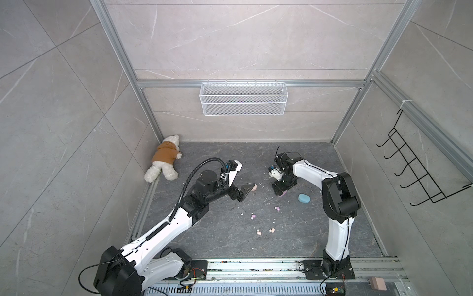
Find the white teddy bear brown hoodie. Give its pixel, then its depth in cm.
(166, 153), 107.0 cm
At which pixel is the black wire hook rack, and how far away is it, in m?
(394, 135), 0.785 m
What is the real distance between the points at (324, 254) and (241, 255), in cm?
34.1
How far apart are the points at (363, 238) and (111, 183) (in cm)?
116.6
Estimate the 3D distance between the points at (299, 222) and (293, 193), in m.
0.163
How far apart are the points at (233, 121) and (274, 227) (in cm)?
66.6
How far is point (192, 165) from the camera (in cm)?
110.7
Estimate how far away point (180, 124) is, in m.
1.150
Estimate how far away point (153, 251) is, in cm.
44.8
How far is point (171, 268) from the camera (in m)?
0.590
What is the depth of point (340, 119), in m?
1.132
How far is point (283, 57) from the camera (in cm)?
84.7
